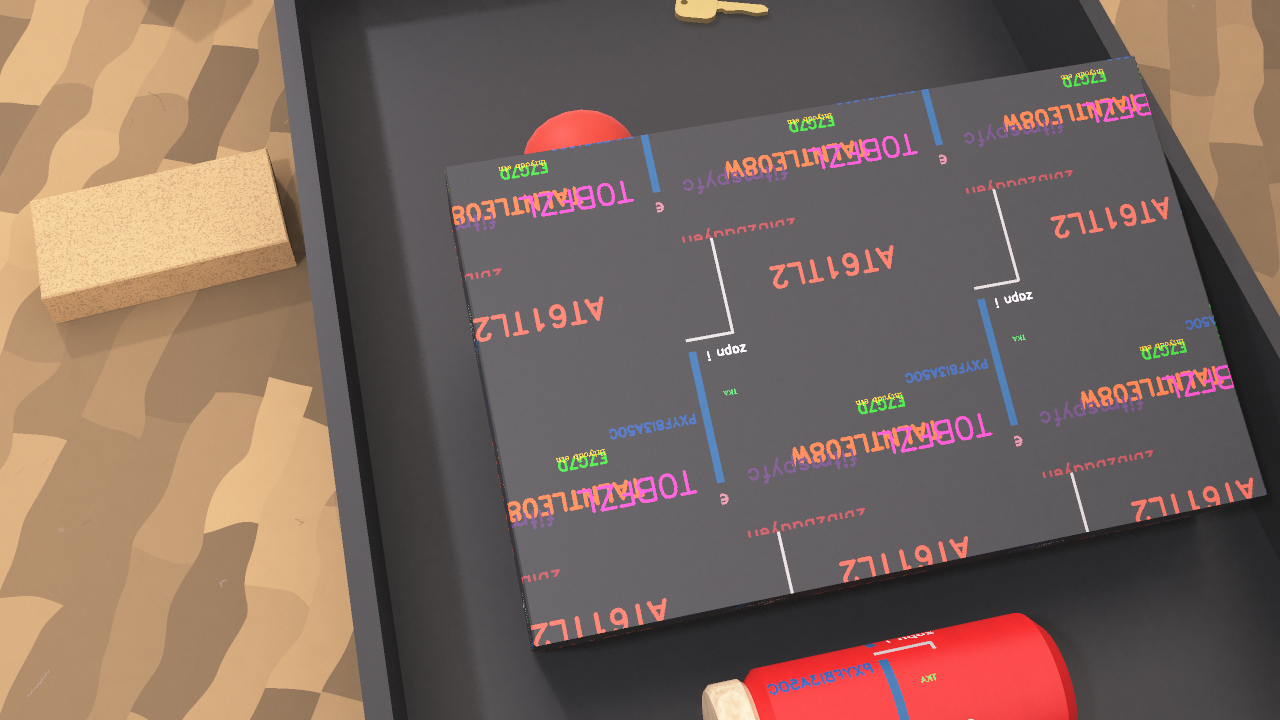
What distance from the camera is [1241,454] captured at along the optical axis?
58.7cm

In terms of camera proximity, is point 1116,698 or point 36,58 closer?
point 1116,698

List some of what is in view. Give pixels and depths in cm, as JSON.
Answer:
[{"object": "key", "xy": [712, 7], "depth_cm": 81.4}]

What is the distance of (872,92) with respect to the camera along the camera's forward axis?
785mm

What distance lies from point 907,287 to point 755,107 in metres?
0.219

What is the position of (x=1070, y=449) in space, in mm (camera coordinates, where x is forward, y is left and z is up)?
(582, -172, -36)

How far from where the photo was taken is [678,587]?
1.820 ft

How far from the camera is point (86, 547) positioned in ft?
2.080

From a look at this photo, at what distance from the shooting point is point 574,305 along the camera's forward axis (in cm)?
57.7

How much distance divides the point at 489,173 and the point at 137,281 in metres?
0.210

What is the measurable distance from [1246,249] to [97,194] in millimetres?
574

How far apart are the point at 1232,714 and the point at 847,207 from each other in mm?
261

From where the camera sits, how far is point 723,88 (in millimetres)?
785

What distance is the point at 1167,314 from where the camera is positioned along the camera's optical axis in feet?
1.965

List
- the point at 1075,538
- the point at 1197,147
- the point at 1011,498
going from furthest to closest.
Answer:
1. the point at 1197,147
2. the point at 1075,538
3. the point at 1011,498

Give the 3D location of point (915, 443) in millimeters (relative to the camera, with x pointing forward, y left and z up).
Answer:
(576, -109, -33)

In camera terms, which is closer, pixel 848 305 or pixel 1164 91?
pixel 848 305

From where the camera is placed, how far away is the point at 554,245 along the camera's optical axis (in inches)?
22.94
